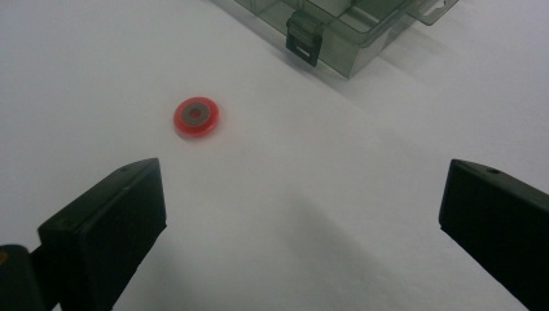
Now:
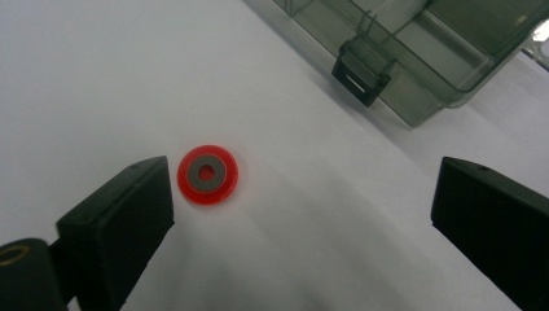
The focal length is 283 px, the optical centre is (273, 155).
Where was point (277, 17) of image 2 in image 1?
[246, 17]
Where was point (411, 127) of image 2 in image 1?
[347, 79]
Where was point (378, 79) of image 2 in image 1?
[313, 38]
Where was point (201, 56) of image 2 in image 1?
[191, 44]
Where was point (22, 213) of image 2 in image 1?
[54, 154]
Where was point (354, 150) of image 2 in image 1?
[306, 97]
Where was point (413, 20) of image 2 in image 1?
[345, 12]
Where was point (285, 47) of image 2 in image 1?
[253, 35]
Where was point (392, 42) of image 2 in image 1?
[319, 11]
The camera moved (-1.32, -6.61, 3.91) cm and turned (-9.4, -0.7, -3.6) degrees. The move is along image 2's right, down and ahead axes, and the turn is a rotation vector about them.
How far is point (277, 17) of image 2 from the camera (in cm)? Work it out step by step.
In image 1: (246, 17)
Lens distortion: small
With the camera's turn undone = (246, 17) rotated by (9.4, 0.7, 3.6) degrees = (258, -47)
Shift in y = -47 − 17 = -64 px
Pixels from centre = -47 − 155 = -202 px
Depth = (focal length × move down − pixels from centre × move ahead) / shift = (283 × (-6.61) − (-202) × 3.91) / (-64) = (-1870.63 − (-789.82)) / (-64) = -1080.81 / (-64) = 16.9 cm
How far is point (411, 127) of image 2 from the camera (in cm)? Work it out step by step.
In image 1: (347, 79)
Lens distortion: small
With the camera's turn undone = (347, 79) rotated by (9.4, 0.7, 3.6) degrees = (362, 31)
Shift in y = 31 − 127 = -96 px
Pixels from centre = 31 − 155 = -124 px
Depth = (focal length × move down − pixels from centre × move ahead) / shift = (283 × (-6.61) − (-124) × 3.91) / (-96) = (-1870.63 − (-484.84)) / (-96) = -1385.79 / (-96) = 14.4 cm
